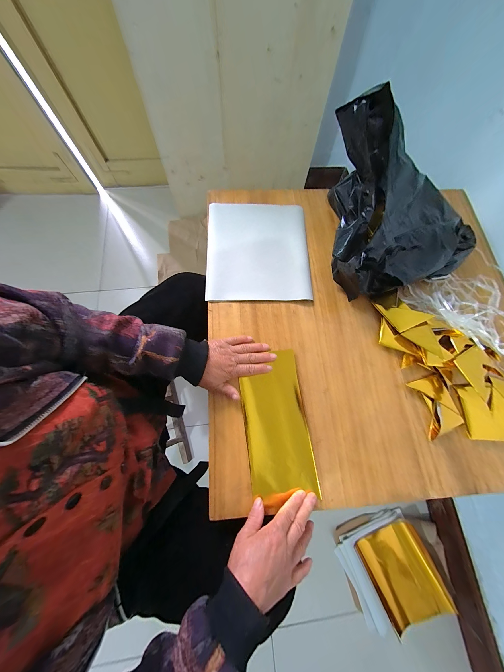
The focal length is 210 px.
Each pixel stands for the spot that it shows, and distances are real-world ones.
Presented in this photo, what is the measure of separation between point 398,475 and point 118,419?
0.443 meters

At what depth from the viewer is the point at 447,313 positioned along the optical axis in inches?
16.29

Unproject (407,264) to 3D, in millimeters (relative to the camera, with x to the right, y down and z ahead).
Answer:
(298, -136, 407)

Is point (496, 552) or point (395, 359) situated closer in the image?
point (395, 359)

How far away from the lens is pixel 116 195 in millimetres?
1018

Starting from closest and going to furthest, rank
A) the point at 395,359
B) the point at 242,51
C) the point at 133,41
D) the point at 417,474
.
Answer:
1. the point at 417,474
2. the point at 395,359
3. the point at 133,41
4. the point at 242,51

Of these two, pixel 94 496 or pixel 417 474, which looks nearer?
pixel 94 496

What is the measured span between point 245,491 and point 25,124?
1.355 meters

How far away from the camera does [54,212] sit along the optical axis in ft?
3.283

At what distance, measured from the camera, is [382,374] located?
0.409 m

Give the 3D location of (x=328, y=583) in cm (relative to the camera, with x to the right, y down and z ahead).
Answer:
(25.8, 83.5, 71.6)

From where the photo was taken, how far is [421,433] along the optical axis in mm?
375

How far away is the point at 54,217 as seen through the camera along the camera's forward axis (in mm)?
1006

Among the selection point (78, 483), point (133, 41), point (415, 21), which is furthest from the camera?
point (415, 21)

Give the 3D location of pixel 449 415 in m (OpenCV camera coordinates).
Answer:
(0.348, 0.140, 0.375)

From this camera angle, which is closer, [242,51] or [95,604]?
[95,604]

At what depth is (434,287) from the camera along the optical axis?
1.469ft

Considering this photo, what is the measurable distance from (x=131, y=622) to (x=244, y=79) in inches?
52.90

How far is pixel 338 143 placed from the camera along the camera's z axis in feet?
3.094

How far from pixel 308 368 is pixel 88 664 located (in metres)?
0.394

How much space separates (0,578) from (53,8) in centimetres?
118.5

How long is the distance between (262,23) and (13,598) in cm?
114.0

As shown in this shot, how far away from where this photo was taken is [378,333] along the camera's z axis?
0.432 meters
